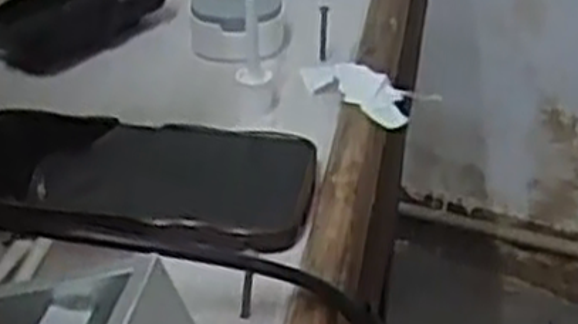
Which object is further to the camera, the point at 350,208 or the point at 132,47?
the point at 132,47

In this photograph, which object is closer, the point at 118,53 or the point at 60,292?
the point at 60,292

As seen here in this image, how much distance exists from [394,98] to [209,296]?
187mm

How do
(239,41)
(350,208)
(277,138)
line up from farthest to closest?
(239,41) → (277,138) → (350,208)

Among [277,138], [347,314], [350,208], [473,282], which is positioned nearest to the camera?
[347,314]

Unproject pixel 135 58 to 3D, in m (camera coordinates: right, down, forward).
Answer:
(-0.089, -0.060, 0.622)

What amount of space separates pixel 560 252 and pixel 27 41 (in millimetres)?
1149

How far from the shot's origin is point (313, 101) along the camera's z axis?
0.57m

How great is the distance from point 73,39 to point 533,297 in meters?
1.15

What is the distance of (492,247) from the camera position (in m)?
1.64

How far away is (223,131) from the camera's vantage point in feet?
1.73

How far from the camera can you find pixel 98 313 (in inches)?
12.21

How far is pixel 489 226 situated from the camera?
1.63 m

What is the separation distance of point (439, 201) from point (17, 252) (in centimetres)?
127.3

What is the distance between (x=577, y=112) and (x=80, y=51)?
102.4cm

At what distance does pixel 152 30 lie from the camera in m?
0.65

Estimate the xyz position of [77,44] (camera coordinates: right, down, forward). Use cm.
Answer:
(-12.5, -6.9, 62.9)

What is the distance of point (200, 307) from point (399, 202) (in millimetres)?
1261

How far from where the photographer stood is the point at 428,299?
169.1 centimetres

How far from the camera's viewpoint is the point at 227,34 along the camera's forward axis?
60.8cm

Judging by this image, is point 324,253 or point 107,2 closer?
point 324,253

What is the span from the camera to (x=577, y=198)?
5.120 ft

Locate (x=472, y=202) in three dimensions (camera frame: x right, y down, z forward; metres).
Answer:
(0.280, 0.062, 1.638)
